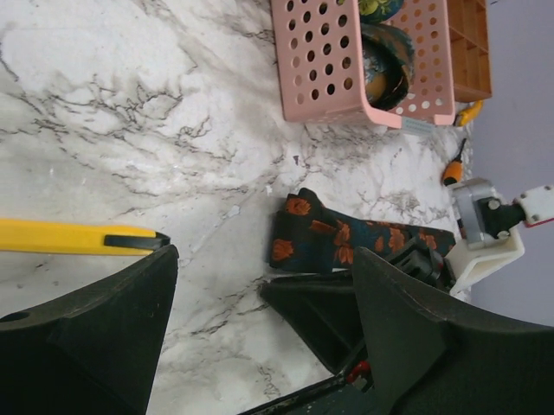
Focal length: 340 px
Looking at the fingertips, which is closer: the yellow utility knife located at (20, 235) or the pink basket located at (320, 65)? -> yellow utility knife
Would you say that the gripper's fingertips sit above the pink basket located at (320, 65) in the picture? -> no
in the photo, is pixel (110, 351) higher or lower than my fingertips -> lower
